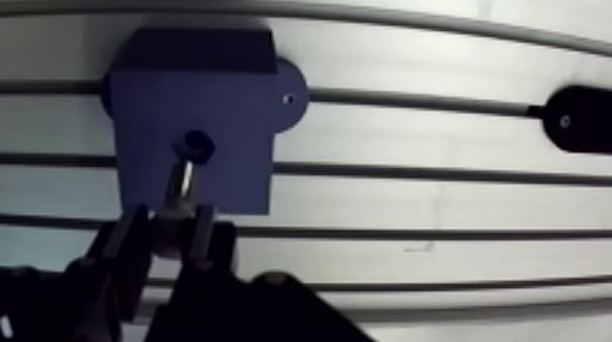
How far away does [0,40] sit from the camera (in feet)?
0.90

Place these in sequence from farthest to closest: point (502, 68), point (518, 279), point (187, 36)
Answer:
point (518, 279) > point (502, 68) > point (187, 36)

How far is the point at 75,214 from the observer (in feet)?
1.12

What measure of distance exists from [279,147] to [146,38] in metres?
0.11

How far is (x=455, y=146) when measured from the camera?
0.34 meters

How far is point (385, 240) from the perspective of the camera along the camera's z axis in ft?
1.23

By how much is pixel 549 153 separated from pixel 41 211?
35.1 centimetres

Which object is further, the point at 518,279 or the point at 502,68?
the point at 518,279

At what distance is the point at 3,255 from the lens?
1.154 ft

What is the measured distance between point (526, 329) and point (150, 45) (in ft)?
1.23

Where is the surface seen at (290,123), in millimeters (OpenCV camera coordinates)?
(-9, -27, 310)

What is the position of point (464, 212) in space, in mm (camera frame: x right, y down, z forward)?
(111, 29, 369)

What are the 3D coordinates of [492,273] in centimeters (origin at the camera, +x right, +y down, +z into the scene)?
(14.7, 8.0, 40.2)

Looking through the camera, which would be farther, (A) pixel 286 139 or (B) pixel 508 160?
(B) pixel 508 160

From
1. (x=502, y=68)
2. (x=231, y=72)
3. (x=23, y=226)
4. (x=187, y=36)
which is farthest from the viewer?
(x=23, y=226)

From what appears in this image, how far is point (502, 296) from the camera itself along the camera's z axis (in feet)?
1.37

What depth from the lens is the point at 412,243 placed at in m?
0.38

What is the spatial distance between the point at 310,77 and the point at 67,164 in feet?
0.54

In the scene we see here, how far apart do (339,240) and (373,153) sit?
7.1 centimetres

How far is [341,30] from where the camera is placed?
295 mm

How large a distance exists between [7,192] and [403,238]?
0.908 feet

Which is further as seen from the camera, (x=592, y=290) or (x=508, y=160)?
(x=592, y=290)

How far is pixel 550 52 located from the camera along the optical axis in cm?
31.2
